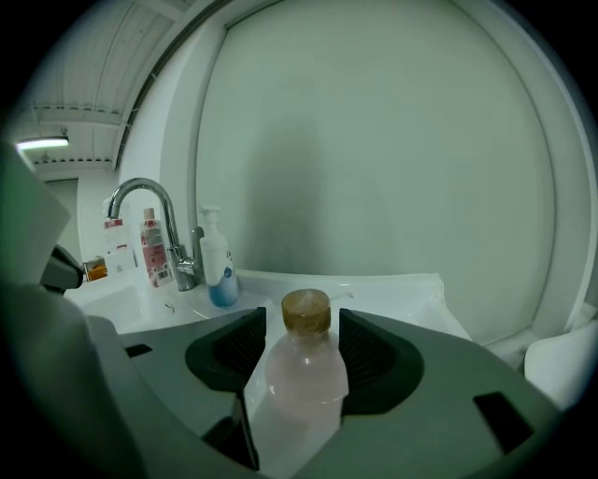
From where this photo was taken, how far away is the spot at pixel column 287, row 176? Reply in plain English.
Along the camera's viewing axis, the spot at pixel column 287, row 176 is 34.7 cm out.
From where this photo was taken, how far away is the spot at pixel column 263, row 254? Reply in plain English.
Along the camera's viewing axis, the spot at pixel column 263, row 254 is 40.9 cm out.
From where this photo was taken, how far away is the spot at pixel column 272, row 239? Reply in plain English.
Along the camera's viewing axis, the spot at pixel column 272, row 239 is 39.0 cm out.
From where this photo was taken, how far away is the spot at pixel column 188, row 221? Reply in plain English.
Along the camera's viewing axis, the spot at pixel column 188, row 221 is 46.6 cm out.
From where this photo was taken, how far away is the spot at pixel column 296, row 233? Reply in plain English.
Along the camera's viewing axis, the spot at pixel column 296, row 233 is 36.2 cm out.
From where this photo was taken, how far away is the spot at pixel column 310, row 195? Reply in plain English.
Along the camera's viewing axis, the spot at pixel column 310, row 195 is 33.4 cm out.
